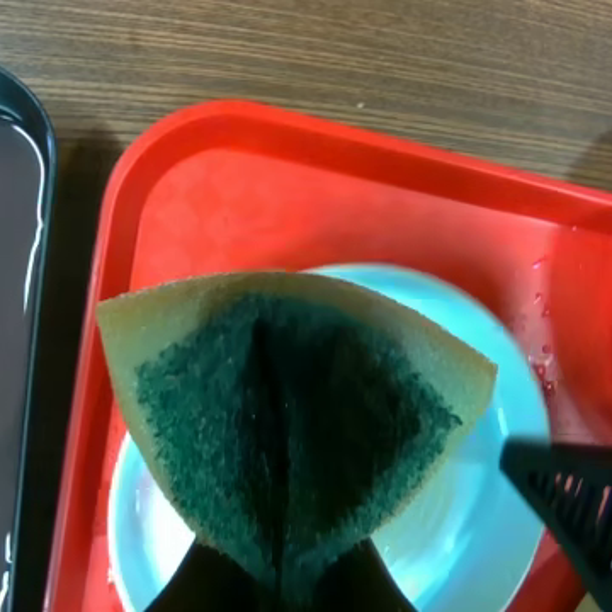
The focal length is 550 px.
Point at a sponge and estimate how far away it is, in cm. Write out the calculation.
Position in the image: (303, 396)
Edges: (155, 289), (406, 503)
Span in pixels = sqrt((406 - 155)^2 + (503 - 289)^2) = 330 px
Real span ≈ 4.4 cm
Depth = focal length * real span / span in pixels = 550 * 4.4 / 330 = 7.3 cm
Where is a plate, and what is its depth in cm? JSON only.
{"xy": [458, 544], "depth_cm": 25.4}
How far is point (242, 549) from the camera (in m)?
0.066
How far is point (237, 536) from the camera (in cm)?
6.6
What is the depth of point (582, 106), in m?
0.251
